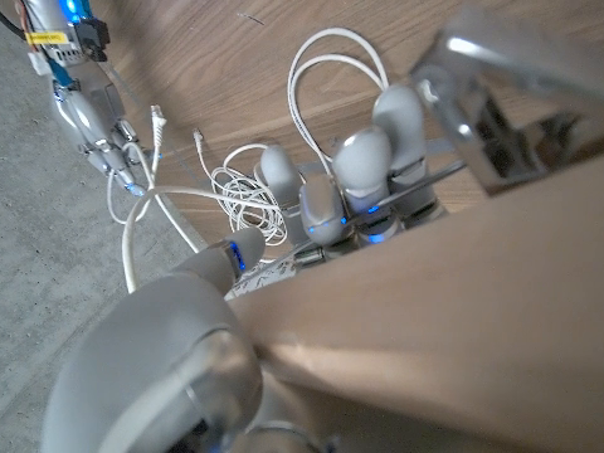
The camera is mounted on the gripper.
Q: Tell me how far into the scene pixel (248, 101) sits, measured from the camera. Report lengths in meters.
A: roughly 0.428 meters
Q: Which is nearest the camera out of pixel (52, 329) and pixel (68, 42)?
A: pixel (68, 42)
Q: Order pixel (205, 150) and pixel (175, 174) by distance to the camera: which is closest?
A: pixel (205, 150)
